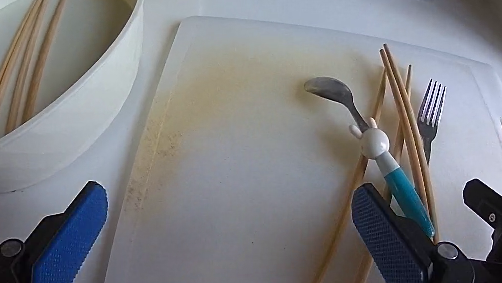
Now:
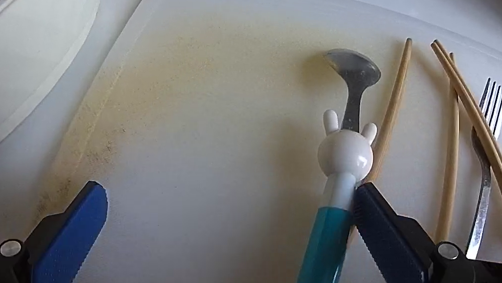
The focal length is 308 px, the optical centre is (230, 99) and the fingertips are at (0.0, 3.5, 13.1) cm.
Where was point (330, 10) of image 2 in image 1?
[313, 39]
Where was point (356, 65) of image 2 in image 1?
[337, 88]
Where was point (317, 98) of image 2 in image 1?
[314, 112]
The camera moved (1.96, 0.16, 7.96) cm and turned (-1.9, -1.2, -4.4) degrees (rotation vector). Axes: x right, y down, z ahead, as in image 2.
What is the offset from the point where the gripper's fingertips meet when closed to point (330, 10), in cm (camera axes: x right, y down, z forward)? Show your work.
Match in image 1: (313, 39)
Lens distortion: too large to triangulate
Depth by eye: about 19.9 cm
Right of the camera: about 7.0 cm
Down from the camera: about -6.1 cm
Offset = (right, down, depth) - fingertips = (7.0, -6.1, 19.9) - (0.0, 3.5, 13.1) = (7.0, -9.6, 6.8) cm
Is that point where the fingertips would close? no
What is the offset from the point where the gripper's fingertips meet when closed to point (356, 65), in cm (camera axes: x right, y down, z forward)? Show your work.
Match in image 1: (337, 88)
Lens distortion: too large to triangulate
Depth by eye: about 16.5 cm
Right of the camera: about 7.3 cm
Down from the camera: about -1.9 cm
Offset = (right, down, depth) - fingertips = (7.3, -1.9, 16.5) - (0.0, 3.5, 13.1) = (7.3, -5.4, 3.4) cm
Is that point where the fingertips would close? no
